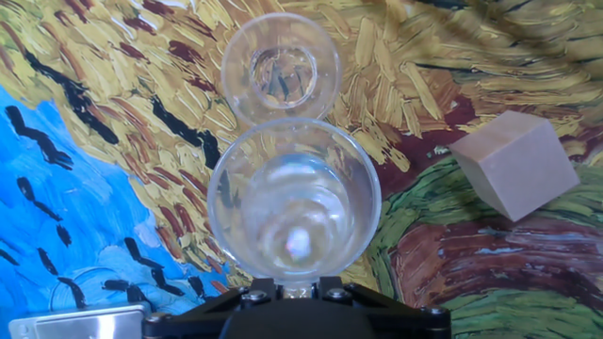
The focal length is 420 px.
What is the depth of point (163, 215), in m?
0.378
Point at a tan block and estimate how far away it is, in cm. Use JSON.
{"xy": [512, 156], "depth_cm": 31.7}
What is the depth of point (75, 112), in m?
0.353
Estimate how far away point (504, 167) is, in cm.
31.9
